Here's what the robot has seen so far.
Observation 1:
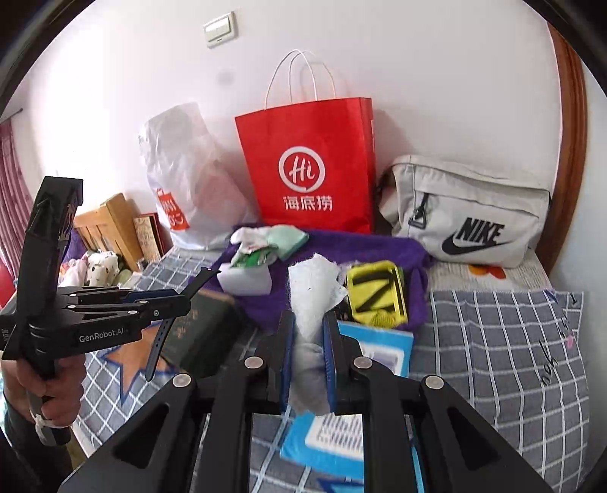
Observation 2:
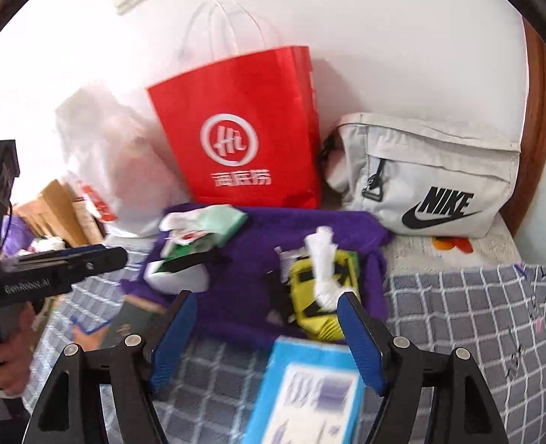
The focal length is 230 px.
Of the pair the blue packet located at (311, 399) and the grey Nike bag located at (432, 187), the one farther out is the grey Nike bag.
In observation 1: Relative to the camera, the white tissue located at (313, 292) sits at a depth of 11.5 centimetres.
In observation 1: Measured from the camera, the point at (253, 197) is 54.2 centimetres away.
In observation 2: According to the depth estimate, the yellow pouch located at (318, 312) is 23.7 centimetres from the camera.
